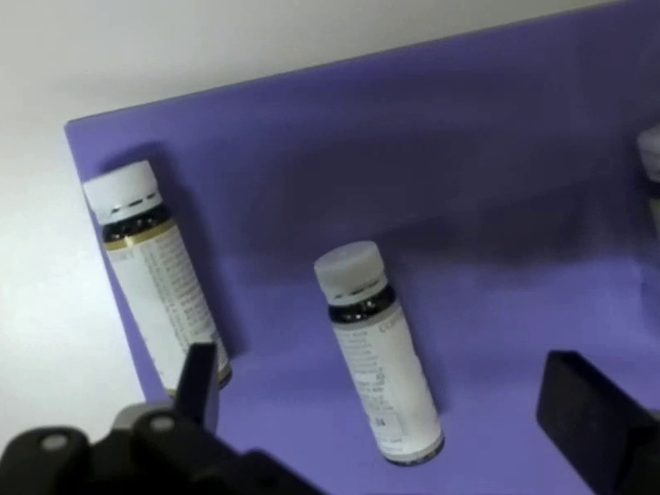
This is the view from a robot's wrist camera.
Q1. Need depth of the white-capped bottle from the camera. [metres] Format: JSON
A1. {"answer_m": 0.197}

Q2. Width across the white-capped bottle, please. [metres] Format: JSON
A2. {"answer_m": 0.023}

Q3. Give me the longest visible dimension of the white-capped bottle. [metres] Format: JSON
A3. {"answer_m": 0.080}

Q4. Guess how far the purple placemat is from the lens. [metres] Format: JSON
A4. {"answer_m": 0.198}

